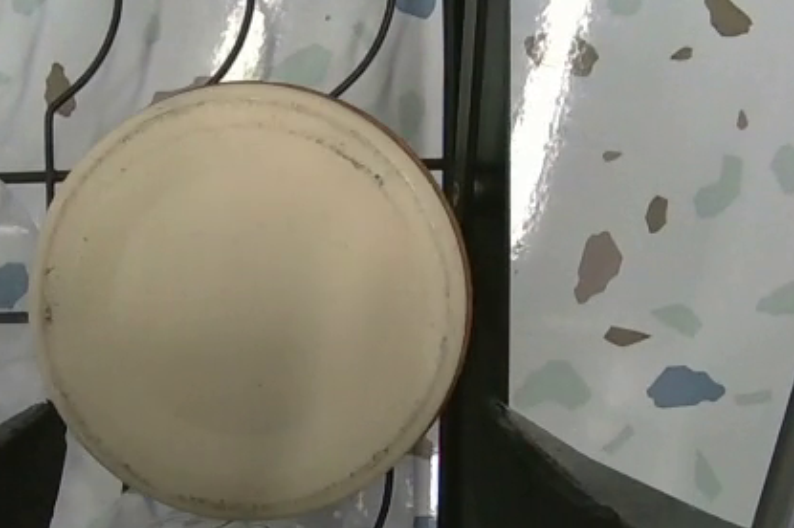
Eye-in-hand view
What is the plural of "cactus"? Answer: Cacti or cactuses
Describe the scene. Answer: A round cream-colored object sits over a rack of thin black bars, which looks like a stove grate. The shiny white surfaces around it are patterned with colored flecks, and dark gripper fingers show at the bottom.
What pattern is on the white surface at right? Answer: Terrazzo-like colored flecks
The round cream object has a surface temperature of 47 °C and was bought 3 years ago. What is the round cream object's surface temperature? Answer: 47 °C
